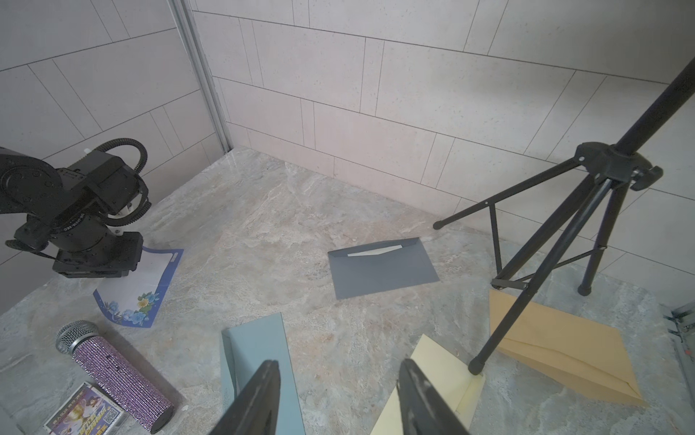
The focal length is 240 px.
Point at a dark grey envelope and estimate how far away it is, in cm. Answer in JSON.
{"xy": [401, 268], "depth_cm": 53.1}
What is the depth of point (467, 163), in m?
0.515
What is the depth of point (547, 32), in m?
0.349
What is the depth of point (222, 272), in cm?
51.9
